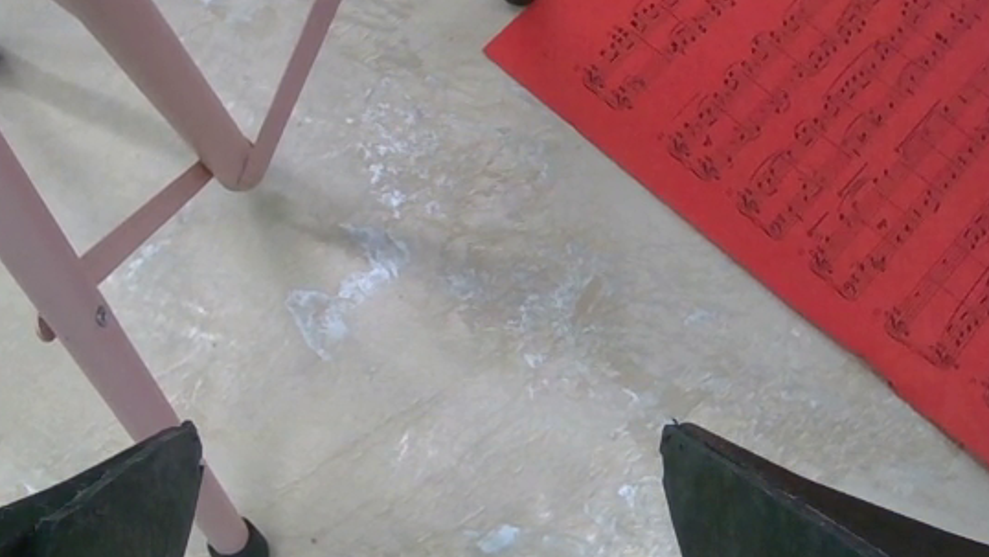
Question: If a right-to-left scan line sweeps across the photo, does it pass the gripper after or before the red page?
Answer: after

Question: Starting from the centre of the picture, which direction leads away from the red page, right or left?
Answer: left

